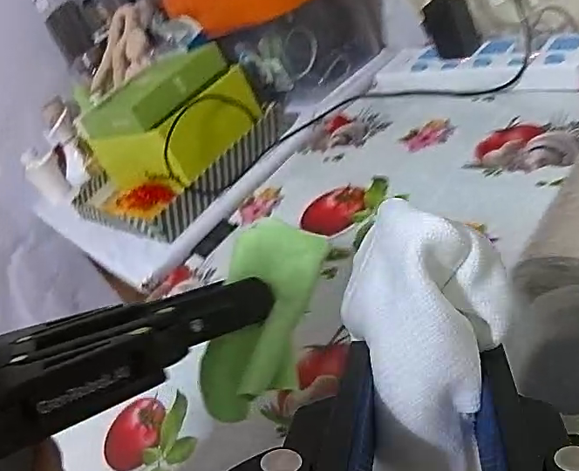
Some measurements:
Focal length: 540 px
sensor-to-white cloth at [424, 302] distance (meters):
0.101
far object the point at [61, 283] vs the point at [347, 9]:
point at [61, 283]
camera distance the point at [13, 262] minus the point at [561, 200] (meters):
0.850
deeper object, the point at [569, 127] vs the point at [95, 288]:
point at [95, 288]
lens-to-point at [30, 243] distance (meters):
1.130
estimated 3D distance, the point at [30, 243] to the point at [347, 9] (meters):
0.862
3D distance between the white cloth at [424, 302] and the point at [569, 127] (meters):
0.375
